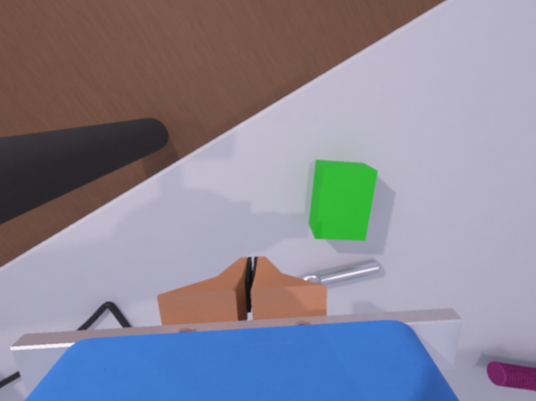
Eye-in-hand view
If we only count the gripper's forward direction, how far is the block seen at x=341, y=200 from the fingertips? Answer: 6.5 centimetres
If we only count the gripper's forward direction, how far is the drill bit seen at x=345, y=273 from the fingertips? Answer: 8.3 centimetres
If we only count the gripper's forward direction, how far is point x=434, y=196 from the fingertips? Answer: 9.4 centimetres
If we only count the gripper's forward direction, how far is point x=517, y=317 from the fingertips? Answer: 9.9 centimetres
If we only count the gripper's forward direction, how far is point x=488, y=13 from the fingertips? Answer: 9.3 centimetres
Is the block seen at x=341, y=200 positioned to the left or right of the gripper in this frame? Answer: right
